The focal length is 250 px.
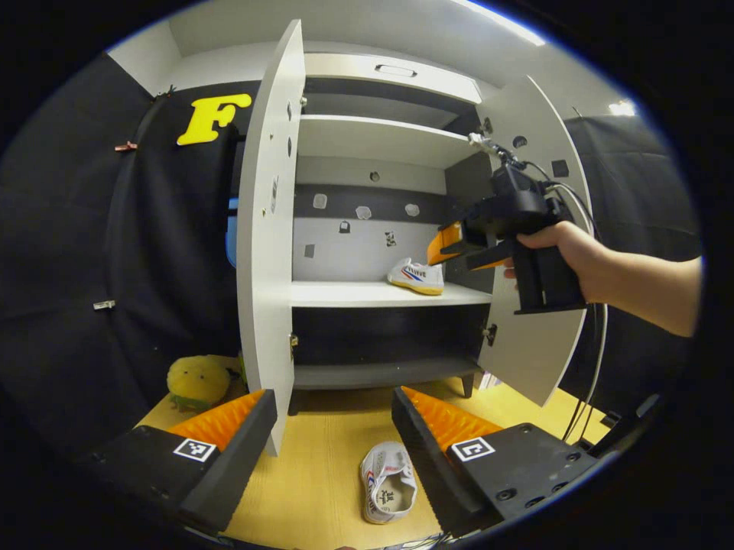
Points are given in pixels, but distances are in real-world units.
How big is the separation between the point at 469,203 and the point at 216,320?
0.94 metres

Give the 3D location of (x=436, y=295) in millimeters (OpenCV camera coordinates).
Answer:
(155, 50, 528)

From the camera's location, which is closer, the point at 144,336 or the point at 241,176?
the point at 241,176

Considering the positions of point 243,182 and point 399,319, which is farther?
point 399,319

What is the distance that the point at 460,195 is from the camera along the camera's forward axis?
68.3cm

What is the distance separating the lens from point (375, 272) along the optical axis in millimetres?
743

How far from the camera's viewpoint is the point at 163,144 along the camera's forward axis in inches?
22.72

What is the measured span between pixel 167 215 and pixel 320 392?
0.85 m

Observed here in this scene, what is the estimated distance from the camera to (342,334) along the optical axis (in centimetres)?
72.7

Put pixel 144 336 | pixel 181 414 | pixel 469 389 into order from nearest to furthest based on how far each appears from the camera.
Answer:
pixel 181 414, pixel 469 389, pixel 144 336

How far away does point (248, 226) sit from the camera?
185mm

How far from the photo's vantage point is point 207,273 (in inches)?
27.78

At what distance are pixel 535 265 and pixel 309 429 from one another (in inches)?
20.81

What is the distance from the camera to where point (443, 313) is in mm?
760

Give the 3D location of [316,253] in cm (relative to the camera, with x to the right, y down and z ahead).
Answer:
(-14.5, -7.0, 70.0)

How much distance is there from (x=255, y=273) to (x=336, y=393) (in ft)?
1.69

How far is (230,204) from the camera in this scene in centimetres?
69.8
